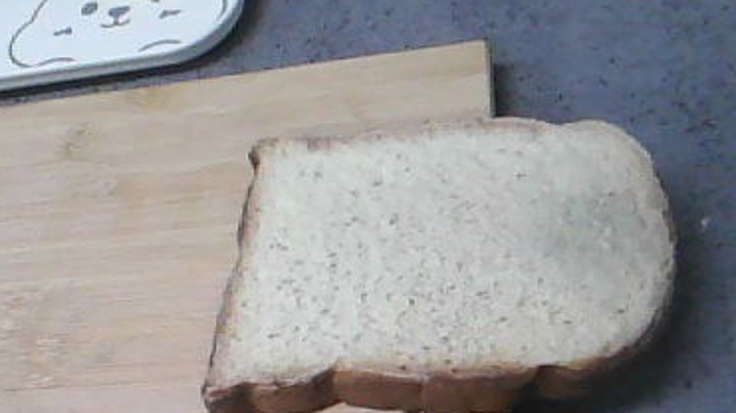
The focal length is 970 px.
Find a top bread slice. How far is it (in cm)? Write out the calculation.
Position in the image: (455, 269)
Endpoints: (233, 274), (674, 262)
Size in the image = √((674 − 233)² + (274 − 262)²) = 441 px
Physical size ≈ 13.4 cm
Depth = focal length × physical size ÷ size in the image = 970 × 13.4 ÷ 441 = 29.5 cm
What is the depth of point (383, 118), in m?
0.375
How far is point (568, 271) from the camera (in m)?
0.289
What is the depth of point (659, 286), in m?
0.278
